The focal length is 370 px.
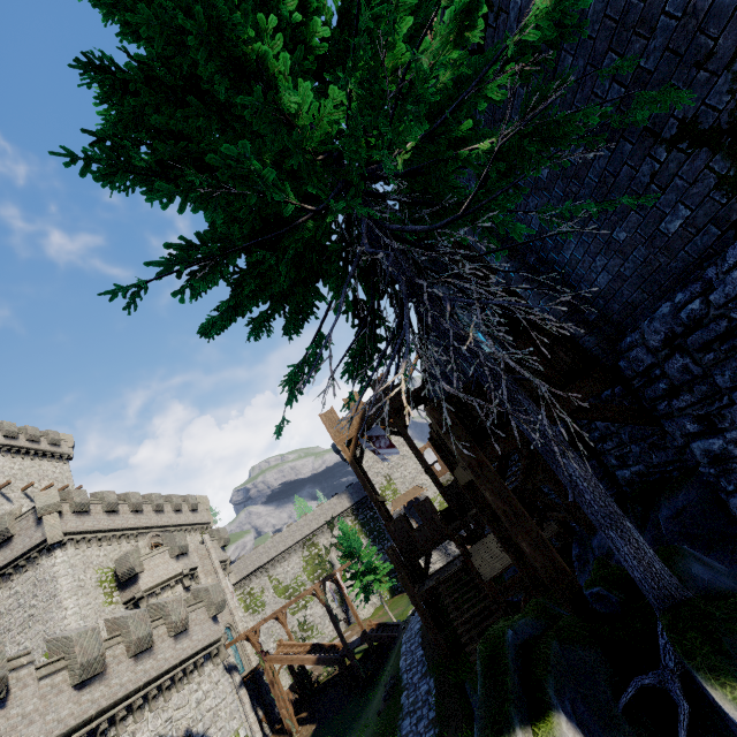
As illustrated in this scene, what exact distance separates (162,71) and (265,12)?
1.15 m

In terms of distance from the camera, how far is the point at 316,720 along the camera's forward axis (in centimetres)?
2727

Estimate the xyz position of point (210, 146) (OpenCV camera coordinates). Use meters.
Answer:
(-1.18, -1.65, 2.74)

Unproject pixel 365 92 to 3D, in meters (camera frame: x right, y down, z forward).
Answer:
(-0.02, -2.10, 2.80)

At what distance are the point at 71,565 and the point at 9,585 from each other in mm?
4092

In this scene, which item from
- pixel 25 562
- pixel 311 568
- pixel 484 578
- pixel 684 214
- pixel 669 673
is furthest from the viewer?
pixel 311 568

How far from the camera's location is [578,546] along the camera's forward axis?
9.75 metres

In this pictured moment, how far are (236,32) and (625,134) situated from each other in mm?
4263

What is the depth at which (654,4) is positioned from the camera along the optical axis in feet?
11.0

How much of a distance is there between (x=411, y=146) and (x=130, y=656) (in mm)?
24366

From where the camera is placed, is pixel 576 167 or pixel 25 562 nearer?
pixel 576 167

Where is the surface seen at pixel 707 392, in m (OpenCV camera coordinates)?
(4.16, 0.29, 4.52)

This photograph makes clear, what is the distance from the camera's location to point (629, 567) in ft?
10.8

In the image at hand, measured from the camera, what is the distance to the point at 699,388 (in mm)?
4605

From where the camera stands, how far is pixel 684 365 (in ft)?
15.3

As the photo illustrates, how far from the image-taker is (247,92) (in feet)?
9.38

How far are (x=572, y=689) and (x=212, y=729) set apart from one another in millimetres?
25997

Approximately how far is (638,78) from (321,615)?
2500 inches

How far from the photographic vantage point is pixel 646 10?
3.42m

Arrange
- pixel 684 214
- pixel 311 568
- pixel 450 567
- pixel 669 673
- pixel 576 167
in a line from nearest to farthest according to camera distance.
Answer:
pixel 669 673, pixel 684 214, pixel 576 167, pixel 450 567, pixel 311 568

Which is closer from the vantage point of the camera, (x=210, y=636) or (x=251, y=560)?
(x=210, y=636)

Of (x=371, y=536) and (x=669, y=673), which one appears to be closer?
(x=669, y=673)

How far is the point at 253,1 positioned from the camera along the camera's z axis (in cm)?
337
